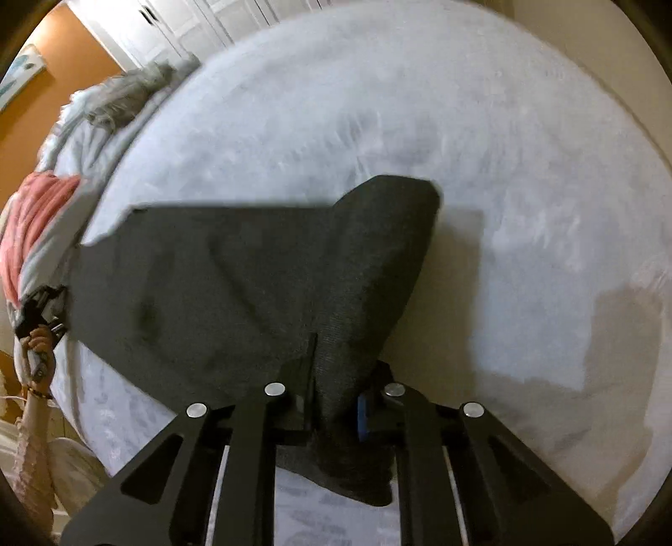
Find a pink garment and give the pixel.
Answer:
(38, 227)

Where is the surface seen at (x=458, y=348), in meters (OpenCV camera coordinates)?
(0.061, 0.037, 0.117)

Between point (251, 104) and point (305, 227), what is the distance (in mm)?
297

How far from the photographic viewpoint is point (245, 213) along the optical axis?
0.639ft

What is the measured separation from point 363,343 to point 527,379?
91 millimetres

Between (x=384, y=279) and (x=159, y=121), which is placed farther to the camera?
(x=159, y=121)

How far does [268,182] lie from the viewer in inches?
8.51

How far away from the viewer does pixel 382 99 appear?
21.9 centimetres

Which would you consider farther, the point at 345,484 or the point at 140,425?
the point at 140,425

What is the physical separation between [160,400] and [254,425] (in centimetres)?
16.7

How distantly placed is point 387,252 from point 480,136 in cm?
15.0

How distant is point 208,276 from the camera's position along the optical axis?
0.588ft

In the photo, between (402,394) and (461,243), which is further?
(461,243)

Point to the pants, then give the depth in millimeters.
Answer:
(252, 273), 166 millimeters

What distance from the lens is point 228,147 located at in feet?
0.909

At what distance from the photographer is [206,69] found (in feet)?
2.385

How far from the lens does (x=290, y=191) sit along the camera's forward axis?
0.661 feet

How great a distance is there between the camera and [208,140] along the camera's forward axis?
31.6cm

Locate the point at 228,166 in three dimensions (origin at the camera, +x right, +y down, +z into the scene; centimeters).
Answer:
(-12.1, -12.0, 25.5)
